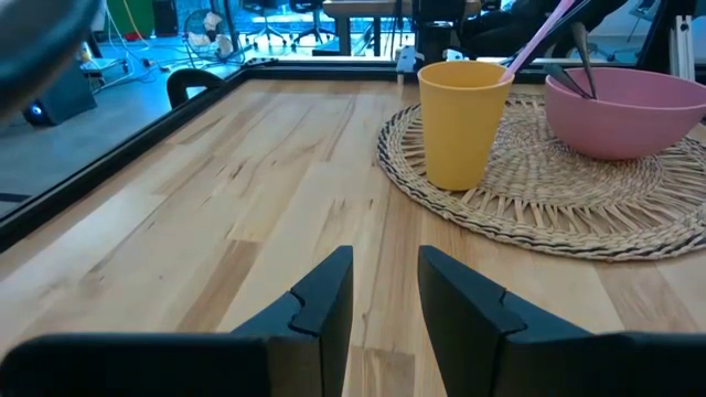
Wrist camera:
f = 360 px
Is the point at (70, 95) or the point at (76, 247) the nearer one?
the point at (76, 247)

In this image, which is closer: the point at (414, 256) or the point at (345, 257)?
the point at (345, 257)

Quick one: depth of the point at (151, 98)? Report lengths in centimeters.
330.2 cm

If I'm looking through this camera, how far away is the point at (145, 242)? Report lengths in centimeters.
31.5 cm

